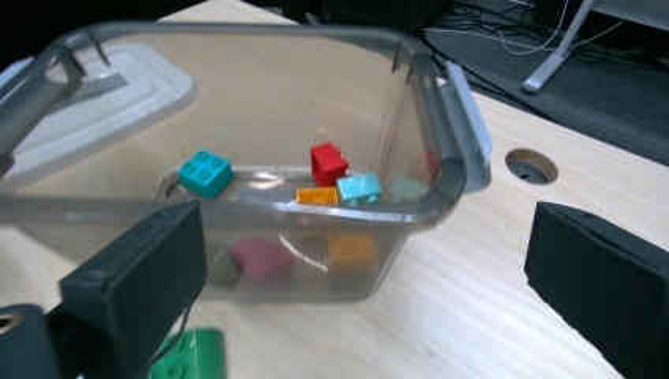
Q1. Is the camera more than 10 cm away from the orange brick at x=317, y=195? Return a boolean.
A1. True

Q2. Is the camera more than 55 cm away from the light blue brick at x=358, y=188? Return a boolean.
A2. False

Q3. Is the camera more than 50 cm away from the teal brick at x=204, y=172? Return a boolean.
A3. False

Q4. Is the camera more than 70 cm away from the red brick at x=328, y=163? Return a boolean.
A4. False

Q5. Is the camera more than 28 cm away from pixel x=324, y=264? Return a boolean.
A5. False

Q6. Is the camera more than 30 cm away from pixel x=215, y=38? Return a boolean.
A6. False

